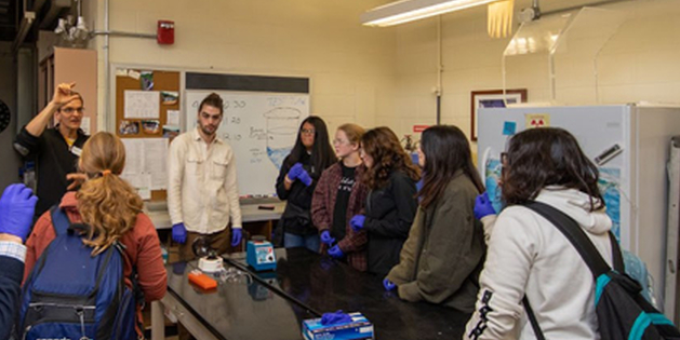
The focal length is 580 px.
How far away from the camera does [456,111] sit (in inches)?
200

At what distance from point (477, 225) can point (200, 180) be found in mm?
2064

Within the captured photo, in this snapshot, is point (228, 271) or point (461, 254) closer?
point (461, 254)

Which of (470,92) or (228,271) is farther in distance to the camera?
(470,92)

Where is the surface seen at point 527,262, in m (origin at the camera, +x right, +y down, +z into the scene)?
(0.47, 0.25, 1.60)

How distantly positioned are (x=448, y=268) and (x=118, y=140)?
1.37m

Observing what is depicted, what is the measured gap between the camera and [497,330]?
1584 mm

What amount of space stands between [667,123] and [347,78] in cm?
269

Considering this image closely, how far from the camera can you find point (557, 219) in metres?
1.63

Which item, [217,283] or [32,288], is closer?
[32,288]

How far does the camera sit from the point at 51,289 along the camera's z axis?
4.98 ft

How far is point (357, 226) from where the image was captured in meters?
3.07

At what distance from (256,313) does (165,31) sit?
2779mm

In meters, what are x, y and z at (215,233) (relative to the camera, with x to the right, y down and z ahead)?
(-0.87, 0.45, 3.96)

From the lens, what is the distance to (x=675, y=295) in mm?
3344

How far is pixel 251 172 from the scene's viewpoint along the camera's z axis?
4870 mm

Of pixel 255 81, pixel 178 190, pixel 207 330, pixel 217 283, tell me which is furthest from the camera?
pixel 255 81

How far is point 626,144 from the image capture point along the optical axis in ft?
10.5

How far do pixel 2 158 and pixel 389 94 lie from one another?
5.33 metres

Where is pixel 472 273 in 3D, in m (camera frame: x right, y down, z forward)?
(0.53, 0.43, 2.49)

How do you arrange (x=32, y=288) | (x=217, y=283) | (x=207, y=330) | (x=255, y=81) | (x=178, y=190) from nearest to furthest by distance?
(x=32, y=288) < (x=207, y=330) < (x=217, y=283) < (x=178, y=190) < (x=255, y=81)

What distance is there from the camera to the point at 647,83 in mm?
3912

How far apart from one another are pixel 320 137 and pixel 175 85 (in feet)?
4.09
